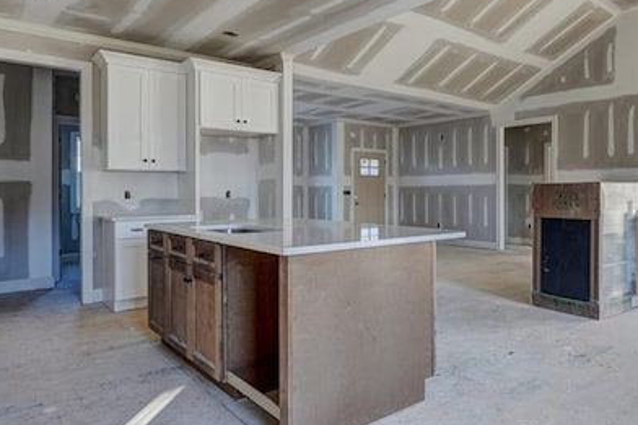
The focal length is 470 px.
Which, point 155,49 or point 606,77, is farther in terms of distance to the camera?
point 606,77

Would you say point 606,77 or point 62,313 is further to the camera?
point 606,77

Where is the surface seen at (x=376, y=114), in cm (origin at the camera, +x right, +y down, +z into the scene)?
(116, -191, 900)

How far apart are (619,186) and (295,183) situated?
732cm

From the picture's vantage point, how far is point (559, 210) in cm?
418

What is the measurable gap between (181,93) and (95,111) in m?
0.83

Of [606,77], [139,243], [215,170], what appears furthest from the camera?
[606,77]

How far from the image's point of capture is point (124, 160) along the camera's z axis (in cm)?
479

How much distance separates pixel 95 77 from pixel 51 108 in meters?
1.33

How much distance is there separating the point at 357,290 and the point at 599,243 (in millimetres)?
2786

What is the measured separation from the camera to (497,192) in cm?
819

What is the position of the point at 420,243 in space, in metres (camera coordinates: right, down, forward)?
(0.55, 0.16, 2.46)

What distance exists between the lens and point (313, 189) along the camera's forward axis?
34.0 ft

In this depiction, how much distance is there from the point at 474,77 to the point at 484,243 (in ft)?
10.5

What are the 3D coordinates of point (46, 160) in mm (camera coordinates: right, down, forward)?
(-3126, -626, 5962)

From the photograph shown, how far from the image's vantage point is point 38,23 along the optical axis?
4650 mm

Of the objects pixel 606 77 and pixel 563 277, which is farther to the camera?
pixel 606 77

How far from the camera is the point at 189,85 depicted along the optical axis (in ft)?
16.3

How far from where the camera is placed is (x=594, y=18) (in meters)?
6.29

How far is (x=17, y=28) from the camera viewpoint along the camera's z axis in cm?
464

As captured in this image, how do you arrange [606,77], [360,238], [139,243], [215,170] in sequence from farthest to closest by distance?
[606,77] → [215,170] → [139,243] → [360,238]

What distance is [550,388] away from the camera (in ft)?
8.46

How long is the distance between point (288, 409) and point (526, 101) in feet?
24.1
